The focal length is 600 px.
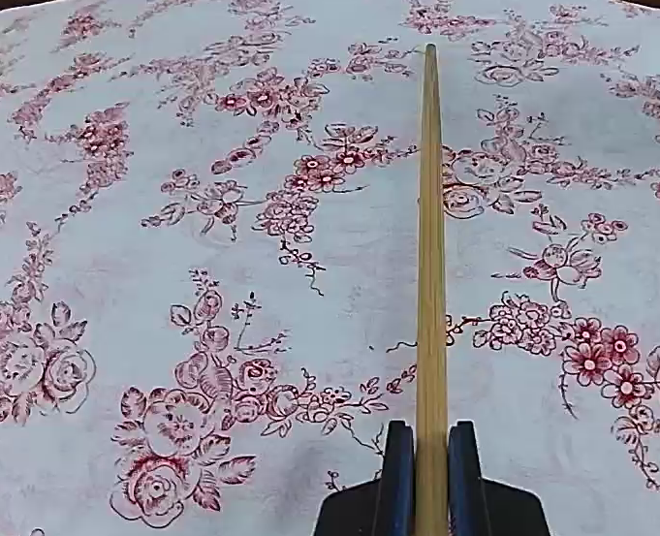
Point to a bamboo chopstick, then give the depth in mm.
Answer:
(430,245), 163 mm

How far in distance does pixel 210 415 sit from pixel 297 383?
0.074ft

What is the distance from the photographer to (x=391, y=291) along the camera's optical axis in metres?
0.158

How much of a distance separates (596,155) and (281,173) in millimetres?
108

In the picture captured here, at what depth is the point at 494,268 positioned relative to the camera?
16.0 cm

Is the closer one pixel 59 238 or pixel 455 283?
pixel 455 283

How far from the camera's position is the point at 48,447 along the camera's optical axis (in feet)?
0.444

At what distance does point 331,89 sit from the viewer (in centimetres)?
22.4

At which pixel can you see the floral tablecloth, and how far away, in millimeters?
(46,265), 178 millimeters

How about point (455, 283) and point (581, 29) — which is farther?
point (581, 29)

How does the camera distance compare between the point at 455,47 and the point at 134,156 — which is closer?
the point at 134,156

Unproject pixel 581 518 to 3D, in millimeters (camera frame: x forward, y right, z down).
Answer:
(112, 53, 54)

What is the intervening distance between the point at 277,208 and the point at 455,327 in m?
0.068

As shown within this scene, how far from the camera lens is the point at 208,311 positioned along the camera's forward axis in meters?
0.160

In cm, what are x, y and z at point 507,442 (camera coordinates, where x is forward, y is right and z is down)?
(12.6, 3.9, 3.9)

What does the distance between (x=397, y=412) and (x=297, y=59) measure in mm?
163

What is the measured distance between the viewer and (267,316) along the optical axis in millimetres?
157

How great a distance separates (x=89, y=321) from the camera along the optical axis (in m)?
0.161

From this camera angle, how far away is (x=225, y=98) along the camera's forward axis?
22.7 cm
